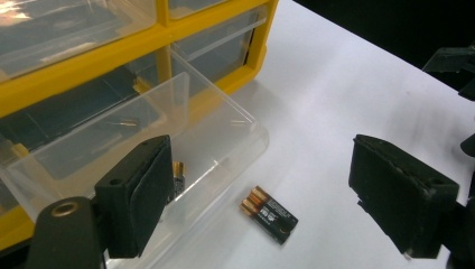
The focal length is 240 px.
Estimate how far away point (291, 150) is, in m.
0.28
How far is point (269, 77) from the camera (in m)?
0.34
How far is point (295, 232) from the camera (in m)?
0.22
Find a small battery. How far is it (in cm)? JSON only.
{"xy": [261, 207], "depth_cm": 21.8}
